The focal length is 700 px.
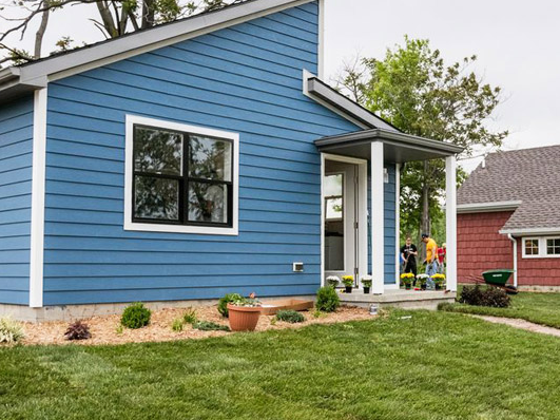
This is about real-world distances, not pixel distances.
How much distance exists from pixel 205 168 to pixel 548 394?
643 cm

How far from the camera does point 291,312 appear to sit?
32.2 feet

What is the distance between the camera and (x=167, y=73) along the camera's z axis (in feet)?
34.7

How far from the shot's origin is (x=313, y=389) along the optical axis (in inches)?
224

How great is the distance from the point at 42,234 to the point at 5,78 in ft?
6.53

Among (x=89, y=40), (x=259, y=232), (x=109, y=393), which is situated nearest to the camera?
(x=109, y=393)

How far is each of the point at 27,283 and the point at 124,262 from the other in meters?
1.24

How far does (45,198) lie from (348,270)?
18.9ft

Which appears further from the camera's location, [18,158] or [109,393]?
[18,158]

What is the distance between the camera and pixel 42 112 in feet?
30.5

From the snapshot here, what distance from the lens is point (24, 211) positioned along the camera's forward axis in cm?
947

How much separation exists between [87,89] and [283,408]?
241 inches

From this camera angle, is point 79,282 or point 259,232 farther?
point 259,232

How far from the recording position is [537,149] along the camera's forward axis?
25.7m

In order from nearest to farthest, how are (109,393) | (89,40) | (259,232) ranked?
(109,393) → (259,232) → (89,40)

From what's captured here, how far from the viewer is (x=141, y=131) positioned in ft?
33.8

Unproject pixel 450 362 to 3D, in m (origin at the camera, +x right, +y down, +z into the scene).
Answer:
(1.70, 1.52, 6.89)

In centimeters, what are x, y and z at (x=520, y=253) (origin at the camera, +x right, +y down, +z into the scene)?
(773, 142, 2187)

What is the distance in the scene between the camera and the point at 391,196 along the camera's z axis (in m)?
13.1

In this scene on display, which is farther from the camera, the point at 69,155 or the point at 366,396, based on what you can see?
the point at 69,155

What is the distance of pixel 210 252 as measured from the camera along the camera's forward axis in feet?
35.5

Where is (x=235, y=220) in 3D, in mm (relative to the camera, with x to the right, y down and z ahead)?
(-665, 150, 11076)

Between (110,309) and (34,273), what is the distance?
1.12 metres
